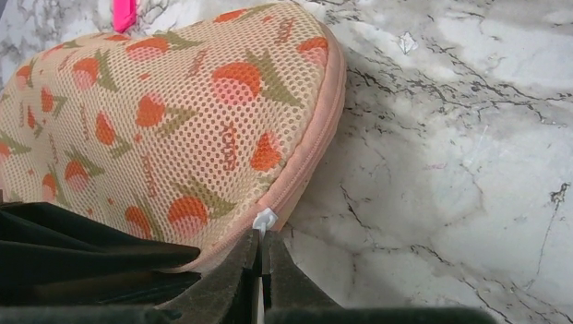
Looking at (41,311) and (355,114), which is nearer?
(41,311)

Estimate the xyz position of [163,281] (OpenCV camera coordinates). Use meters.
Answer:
(-0.049, 0.047, 0.154)

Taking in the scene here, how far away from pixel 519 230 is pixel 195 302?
0.458ft

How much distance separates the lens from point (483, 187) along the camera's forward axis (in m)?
0.172

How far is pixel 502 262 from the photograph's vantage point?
16.2cm

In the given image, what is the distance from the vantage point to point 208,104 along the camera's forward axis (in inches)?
7.26

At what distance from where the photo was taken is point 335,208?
21.2cm

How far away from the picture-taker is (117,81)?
0.207 m

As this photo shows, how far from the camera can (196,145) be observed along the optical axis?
0.592ft

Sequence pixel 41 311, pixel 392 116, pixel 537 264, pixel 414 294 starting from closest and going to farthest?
1. pixel 41 311
2. pixel 537 264
3. pixel 414 294
4. pixel 392 116

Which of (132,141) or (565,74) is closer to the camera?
(565,74)

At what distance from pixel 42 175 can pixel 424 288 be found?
0.212m

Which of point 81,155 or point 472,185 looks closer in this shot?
point 472,185

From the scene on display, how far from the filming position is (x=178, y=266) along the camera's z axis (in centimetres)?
15.7

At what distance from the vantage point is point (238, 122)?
0.176m

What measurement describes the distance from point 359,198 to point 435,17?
96 mm

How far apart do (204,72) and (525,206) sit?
153 mm

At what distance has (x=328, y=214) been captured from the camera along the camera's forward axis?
0.700 ft

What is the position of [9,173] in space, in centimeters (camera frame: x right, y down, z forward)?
(-16.6, 0.7, 23.5)

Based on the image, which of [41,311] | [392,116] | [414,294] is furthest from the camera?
[392,116]

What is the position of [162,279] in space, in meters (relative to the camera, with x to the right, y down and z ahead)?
(-0.049, 0.047, 0.155)

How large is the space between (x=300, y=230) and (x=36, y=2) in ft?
1.653

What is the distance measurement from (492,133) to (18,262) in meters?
0.186
